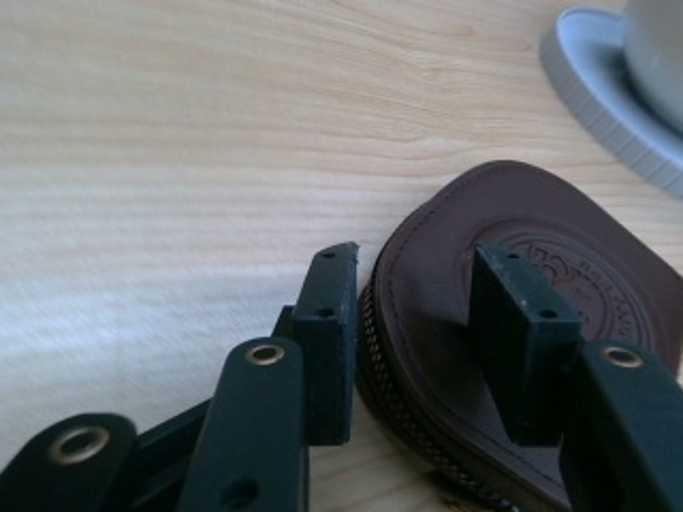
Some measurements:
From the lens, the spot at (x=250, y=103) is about 168 millimeters away.
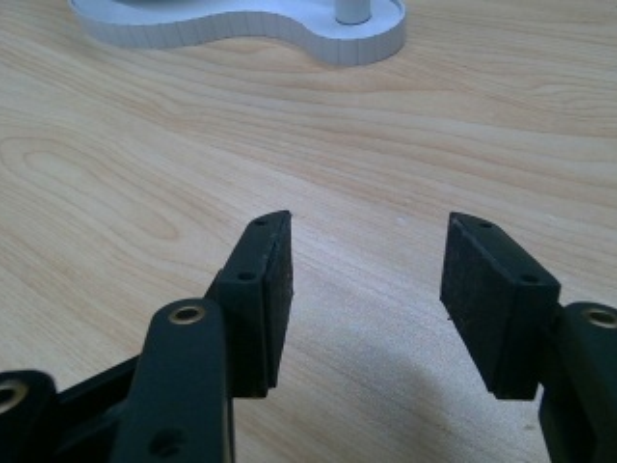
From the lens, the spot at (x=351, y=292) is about 142 millimeters away.
